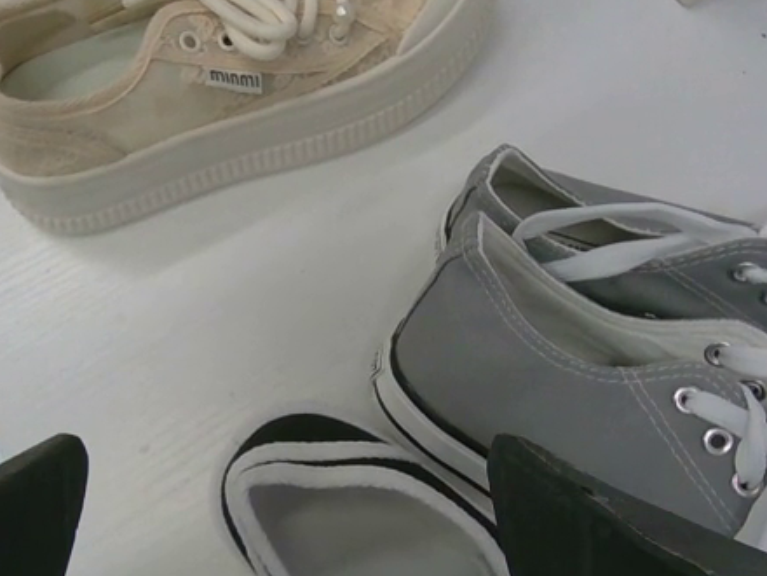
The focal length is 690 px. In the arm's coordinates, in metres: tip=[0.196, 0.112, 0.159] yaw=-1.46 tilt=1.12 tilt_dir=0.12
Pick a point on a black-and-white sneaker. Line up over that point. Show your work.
Black-and-white sneaker: at (389, 566)
Spot straight below the gripper: (291, 482)
Offset right in the picture ≈ 0.039 m
Offset up in the picture ≈ -0.028 m
Picture right, in the arm's axes = (cos(yaw), sin(yaw)) = (cos(-1.46), sin(-1.46)) = (0.111, -0.994)
Picture up, in the arm's axes = (-sin(yaw), cos(yaw)) = (0.994, 0.111)
Move = offset right · picture right + offset up · picture up = 0.039 · (0.111, -0.994) + (-0.028) · (0.994, 0.111) = (-0.024, -0.042) m
New position = tip + move = (0.196, 0.112) + (-0.024, -0.042) = (0.172, 0.070) m
Distance to move = √((-0.024)² + (-0.042)²) = 0.048 m
Lined up before the move (within 0.02 m)? 0.048 ≥ 0.02, so no
